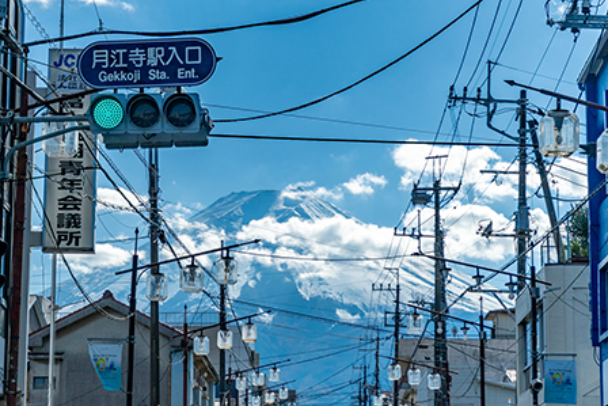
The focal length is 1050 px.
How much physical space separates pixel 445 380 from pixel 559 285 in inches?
244

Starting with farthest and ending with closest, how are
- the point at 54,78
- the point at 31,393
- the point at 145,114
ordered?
the point at 31,393 → the point at 54,78 → the point at 145,114

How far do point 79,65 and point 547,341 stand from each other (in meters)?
31.7

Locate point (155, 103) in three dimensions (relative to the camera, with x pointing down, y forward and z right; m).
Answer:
(-1.28, 13.53, -1.92)

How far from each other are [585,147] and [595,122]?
1.83m

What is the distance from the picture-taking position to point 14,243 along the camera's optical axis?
20.8m

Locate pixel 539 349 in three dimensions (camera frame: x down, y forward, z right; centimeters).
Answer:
(600, 4363, 962)

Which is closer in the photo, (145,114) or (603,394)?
(145,114)

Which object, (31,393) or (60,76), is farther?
(31,393)

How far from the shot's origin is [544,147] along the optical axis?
15575 mm

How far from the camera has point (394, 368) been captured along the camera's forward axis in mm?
61714

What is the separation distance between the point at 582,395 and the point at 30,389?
1089 inches

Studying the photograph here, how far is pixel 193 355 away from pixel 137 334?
325 cm

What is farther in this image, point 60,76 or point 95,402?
point 95,402

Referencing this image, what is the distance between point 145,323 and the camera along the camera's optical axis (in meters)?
56.3

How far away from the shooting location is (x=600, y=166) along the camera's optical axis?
51.4 feet

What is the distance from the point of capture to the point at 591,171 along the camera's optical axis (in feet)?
111

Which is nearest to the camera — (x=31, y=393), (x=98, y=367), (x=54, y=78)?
(x=54, y=78)

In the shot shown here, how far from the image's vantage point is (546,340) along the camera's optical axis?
42.1 metres

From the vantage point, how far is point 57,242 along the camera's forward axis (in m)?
30.1

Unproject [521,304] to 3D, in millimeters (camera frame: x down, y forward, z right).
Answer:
(4568, 47821, 9767)

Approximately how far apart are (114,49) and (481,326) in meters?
34.6

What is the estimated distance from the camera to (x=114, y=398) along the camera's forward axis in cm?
5462
